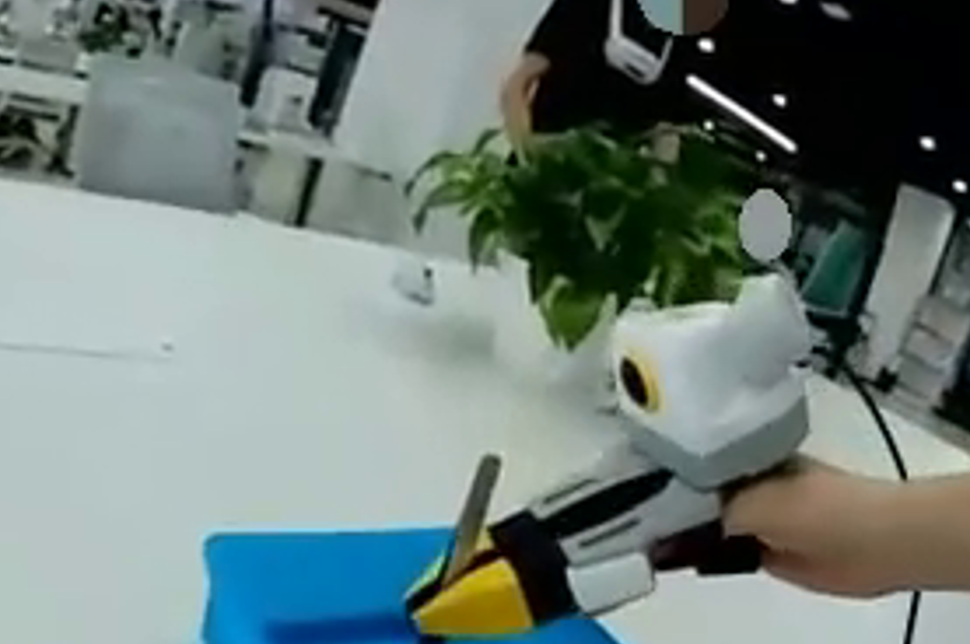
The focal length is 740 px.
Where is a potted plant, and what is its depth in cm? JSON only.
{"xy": [614, 222], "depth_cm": 71.9}
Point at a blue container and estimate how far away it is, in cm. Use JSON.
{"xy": [302, 607], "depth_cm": 32.8}
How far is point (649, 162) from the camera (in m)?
0.782
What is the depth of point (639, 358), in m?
0.288
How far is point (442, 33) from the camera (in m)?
3.145
